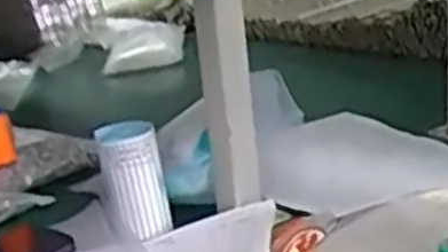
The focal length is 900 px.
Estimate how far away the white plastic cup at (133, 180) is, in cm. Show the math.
Opposite edges: (121, 121), (145, 240)
True size ≈ 11.1 cm
Size in pixels = √((145 - 121)² + (240 - 121)²) = 121 px
Distance from the camera = focal length · true size / size in pixels = 900 · 11.1 / 121 = 82.6 cm
